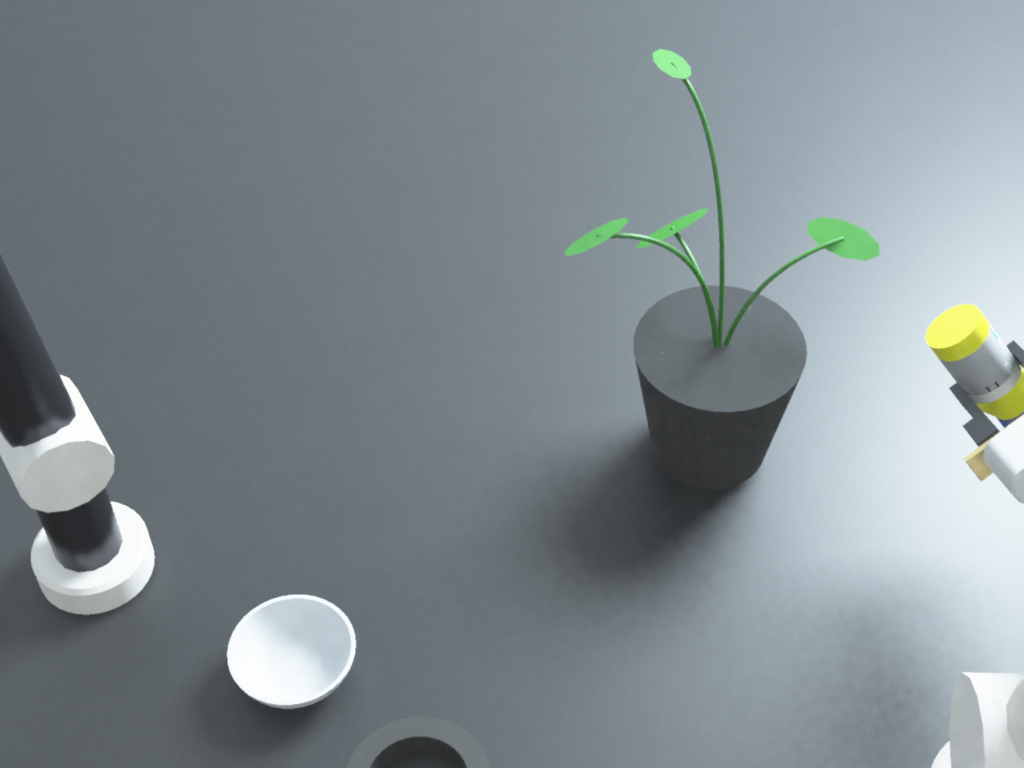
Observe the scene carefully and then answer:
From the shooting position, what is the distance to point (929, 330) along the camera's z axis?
1.224 m

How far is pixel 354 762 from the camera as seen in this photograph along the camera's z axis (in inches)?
46.20

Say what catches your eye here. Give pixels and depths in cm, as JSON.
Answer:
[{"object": "bowl", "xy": [291, 651], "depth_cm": 126.1}]

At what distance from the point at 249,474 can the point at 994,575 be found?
25.02 inches

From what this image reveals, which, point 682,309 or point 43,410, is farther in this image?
point 682,309

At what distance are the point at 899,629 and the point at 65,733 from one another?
2.162 feet

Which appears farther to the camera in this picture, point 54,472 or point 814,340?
point 814,340

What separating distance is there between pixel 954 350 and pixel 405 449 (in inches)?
18.97

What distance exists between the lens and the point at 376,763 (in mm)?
1182

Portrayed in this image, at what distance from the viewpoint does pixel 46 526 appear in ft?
4.079

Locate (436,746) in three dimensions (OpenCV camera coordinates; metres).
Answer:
(-0.057, 0.273, 1.194)

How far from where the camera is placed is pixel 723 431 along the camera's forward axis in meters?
1.281

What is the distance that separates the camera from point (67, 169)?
1.662 metres

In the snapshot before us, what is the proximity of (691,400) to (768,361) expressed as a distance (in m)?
0.077

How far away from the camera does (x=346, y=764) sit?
3.934 feet

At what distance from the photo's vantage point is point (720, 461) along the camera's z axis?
1.323 m

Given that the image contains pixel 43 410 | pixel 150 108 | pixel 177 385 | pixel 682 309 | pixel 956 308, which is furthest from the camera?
pixel 150 108

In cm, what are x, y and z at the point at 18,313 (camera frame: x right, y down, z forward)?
(-33.5, -4.8, 107.7)
